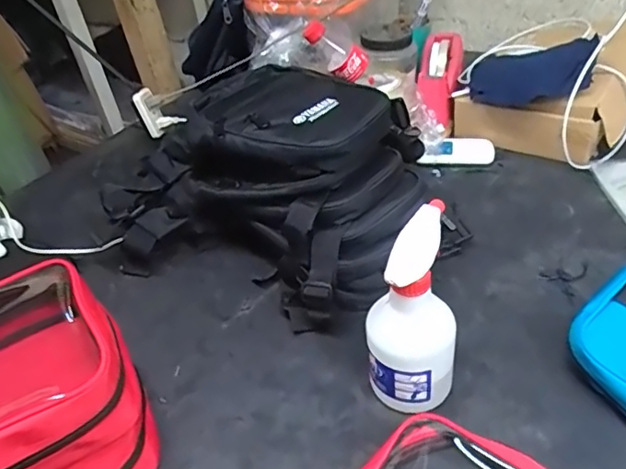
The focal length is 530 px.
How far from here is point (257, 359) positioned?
0.566 m

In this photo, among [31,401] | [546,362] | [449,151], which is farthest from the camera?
[449,151]

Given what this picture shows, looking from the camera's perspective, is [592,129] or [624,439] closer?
[624,439]

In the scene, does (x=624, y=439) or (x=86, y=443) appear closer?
(x=86, y=443)

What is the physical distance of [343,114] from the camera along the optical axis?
0.585 metres

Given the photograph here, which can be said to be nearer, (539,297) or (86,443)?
(86,443)

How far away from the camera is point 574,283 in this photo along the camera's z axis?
599 millimetres

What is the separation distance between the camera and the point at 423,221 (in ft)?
1.382

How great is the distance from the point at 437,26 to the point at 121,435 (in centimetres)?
101.8

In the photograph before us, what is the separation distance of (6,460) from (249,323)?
29.0cm

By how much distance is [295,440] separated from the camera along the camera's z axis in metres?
0.484

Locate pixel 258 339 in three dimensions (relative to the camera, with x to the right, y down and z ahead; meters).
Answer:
(-0.062, 0.119, 0.591)

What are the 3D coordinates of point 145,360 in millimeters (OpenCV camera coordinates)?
(-186, 141, 586)

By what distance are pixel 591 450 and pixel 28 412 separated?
0.452 meters

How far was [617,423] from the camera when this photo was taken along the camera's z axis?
47.0cm

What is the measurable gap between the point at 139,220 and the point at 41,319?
195 millimetres

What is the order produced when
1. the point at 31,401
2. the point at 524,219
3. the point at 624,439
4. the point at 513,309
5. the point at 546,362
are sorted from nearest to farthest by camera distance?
the point at 31,401
the point at 624,439
the point at 546,362
the point at 513,309
the point at 524,219

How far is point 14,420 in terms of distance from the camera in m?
0.364

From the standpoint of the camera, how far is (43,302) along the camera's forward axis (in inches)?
19.83

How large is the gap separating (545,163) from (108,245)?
63.4cm

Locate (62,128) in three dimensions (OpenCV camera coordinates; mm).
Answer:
(-763, -324, 1598)

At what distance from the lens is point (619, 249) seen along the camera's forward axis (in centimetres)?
62.4

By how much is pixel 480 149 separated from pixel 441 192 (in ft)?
0.401
